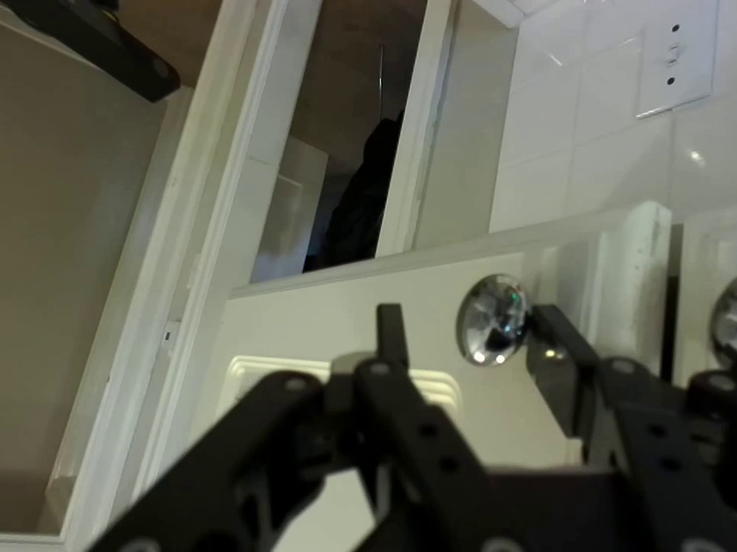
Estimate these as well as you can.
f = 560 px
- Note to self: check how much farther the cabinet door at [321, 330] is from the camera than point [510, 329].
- Roughly 0.14 m.
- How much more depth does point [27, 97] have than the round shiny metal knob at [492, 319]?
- Roughly 2.53 m farther from the camera.
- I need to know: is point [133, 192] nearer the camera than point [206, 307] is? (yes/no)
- no
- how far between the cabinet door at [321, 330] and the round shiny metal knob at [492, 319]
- That's roughly 0.15 m.
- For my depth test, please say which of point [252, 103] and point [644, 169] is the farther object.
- The farther one is point [252, 103].
